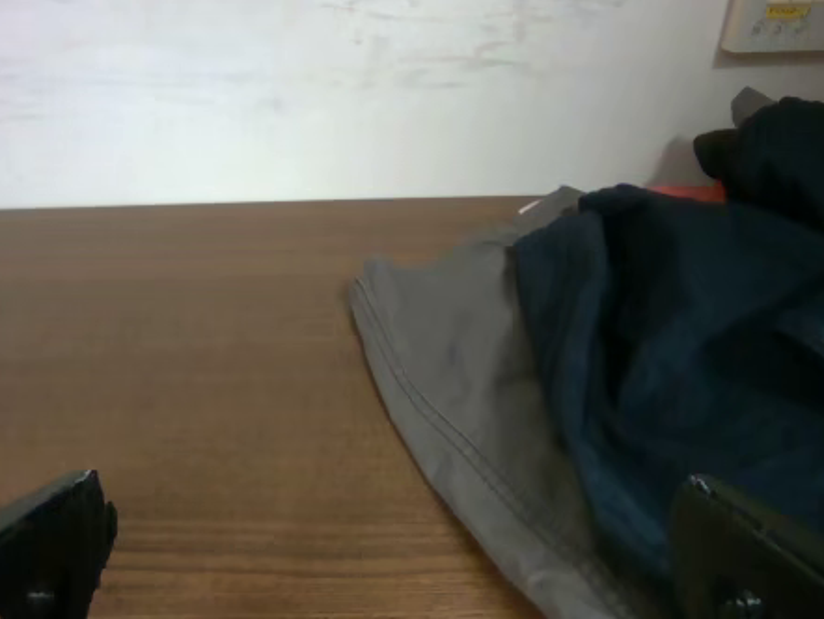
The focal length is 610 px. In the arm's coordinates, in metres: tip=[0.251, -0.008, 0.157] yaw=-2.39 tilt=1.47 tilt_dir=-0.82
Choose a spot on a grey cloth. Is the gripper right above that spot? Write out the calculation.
Grey cloth: at (440, 329)
Spot straight below the gripper: below the image
Offset right in the image ≈ 0.032 m
Offset up in the image ≈ 0.273 m
Image right, in the arm's axes = (cos(yaw), sin(yaw)) = (cos(-2.39), sin(-2.39)) = (-0.731, -0.683)
Image up, in the arm's axes = (-sin(yaw), cos(yaw)) = (0.683, -0.731)
Move = offset right × image right + offset up × image up = 0.032 × (-0.731, -0.683) + 0.273 × (0.683, -0.731) = (0.163, -0.221) m
Goal = tip + move = (0.251, -0.008) + (0.163, -0.221) = (0.414, -0.229) m
Length of the move = √(0.163² + (-0.221)²) = 0.275 m
Lined up (within 0.02 m)? 0.275 ≥ 0.02, so no
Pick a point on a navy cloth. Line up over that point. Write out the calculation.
Navy cloth: at (735, 282)
Spot straight below the gripper: below the image
Offset right in the image ≈ 0.208 m
Offset up in the image ≈ 0.252 m
Image right, in the arm's axes = (cos(yaw), sin(yaw)) = (cos(-2.39), sin(-2.39)) = (-0.731, -0.683)
Image up, in the arm's axes = (-sin(yaw), cos(yaw)) = (0.683, -0.731)
Move = offset right × image right + offset up × image up = 0.208 × (-0.731, -0.683) + 0.252 × (0.683, -0.731) = (0.020, -0.326) m
Goal = tip + move = (0.251, -0.008) + (0.020, -0.326) = (0.271, -0.334) m
Length of the move = √(0.020² + (-0.326)²) = 0.327 m
Lined up to begin with (within 0.02 m)? 0.327 ≥ 0.02, so no
